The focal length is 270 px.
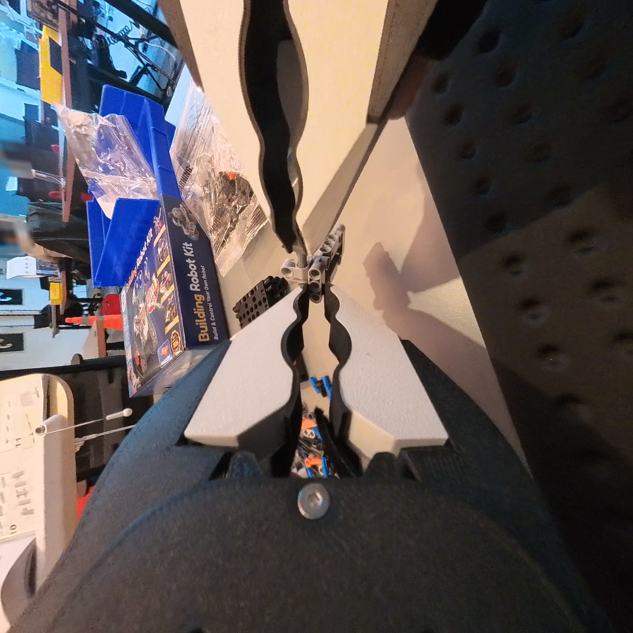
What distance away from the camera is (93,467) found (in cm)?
106.9

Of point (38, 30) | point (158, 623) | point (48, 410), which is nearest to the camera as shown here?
point (158, 623)

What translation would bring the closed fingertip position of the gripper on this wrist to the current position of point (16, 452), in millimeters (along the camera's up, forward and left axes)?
(-184, 177, 371)

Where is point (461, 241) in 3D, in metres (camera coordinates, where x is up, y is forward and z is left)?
(0.041, 0.144, -0.079)

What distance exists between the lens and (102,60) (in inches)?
90.85

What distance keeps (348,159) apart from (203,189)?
256 mm

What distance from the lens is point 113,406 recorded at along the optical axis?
1186 millimetres

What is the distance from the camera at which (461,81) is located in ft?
0.455

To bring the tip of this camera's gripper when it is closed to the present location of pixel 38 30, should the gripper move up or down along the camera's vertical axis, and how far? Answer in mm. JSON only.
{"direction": "up", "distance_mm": 3500}

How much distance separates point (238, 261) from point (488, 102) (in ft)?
0.908

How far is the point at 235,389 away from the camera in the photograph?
0.250 feet

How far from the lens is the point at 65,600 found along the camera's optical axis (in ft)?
0.135

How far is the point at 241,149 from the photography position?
0.097 meters

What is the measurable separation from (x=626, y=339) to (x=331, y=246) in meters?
0.128

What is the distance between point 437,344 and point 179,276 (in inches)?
12.09

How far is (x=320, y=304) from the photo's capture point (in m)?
0.240

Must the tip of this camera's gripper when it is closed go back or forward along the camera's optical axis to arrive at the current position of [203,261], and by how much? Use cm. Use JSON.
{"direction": "forward", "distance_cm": 21.6}

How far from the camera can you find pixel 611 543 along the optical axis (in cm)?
10.5

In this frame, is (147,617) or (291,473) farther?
(291,473)

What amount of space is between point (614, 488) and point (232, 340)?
158mm

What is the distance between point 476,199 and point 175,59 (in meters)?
3.333

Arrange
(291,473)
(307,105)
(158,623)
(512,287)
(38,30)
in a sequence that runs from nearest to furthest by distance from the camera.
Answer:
(158,623)
(307,105)
(512,287)
(291,473)
(38,30)

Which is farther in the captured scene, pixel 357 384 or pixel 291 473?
pixel 291 473

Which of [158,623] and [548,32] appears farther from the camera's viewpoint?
[548,32]

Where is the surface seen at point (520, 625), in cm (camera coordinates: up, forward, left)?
(-4.3, 3.6, -2.8)

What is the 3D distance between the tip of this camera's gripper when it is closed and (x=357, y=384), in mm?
83

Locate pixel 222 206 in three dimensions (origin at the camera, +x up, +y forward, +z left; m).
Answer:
(0.113, 0.273, 0.097)
